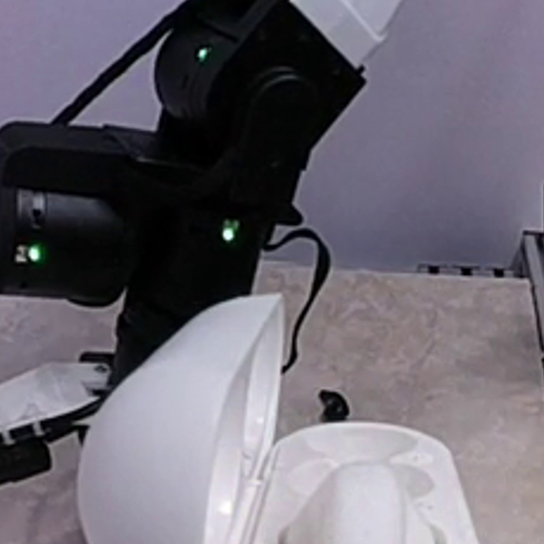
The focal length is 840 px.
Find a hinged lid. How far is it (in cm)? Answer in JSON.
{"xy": [179, 440], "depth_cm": 7.7}
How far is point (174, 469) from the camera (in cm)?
7.5
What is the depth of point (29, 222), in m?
0.31
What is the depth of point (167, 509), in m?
0.07
